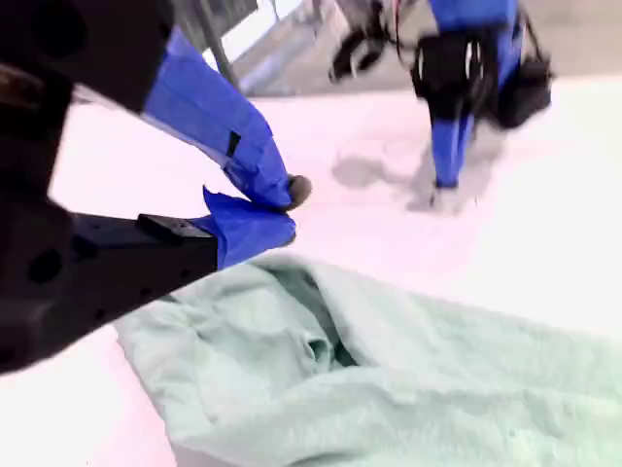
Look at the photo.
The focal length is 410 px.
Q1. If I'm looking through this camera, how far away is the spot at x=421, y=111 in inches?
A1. The depth is 12.5 inches.

